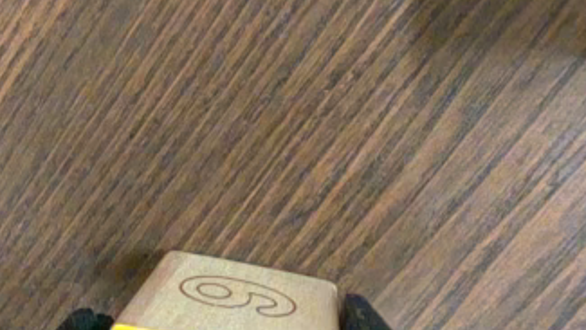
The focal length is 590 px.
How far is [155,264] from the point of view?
0.362 feet

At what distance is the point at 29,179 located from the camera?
10.9 centimetres

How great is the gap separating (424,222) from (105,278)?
0.06 meters

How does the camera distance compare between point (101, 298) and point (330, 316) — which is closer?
point (330, 316)

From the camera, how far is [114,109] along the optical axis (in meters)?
0.11

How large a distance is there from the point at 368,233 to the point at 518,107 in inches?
1.28

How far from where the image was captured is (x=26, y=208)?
110 mm

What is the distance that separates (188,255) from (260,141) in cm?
2.4

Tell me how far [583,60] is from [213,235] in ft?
0.22

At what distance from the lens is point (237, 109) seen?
4.11 inches

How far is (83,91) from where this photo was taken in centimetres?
10.5

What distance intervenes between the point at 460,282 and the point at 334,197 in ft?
0.09

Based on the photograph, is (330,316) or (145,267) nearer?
(330,316)

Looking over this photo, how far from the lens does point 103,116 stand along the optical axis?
106 millimetres

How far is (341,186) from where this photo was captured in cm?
10.6

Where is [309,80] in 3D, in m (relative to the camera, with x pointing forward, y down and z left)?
(0.103, -0.015, -0.003)

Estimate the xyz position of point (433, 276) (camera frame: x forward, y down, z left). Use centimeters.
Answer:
(10.8, 1.9, -2.4)

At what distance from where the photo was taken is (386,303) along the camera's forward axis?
109mm

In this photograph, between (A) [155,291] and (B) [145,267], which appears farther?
(B) [145,267]

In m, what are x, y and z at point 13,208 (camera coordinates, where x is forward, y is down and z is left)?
(0.110, 0.009, 0.055)

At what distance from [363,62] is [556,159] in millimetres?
35
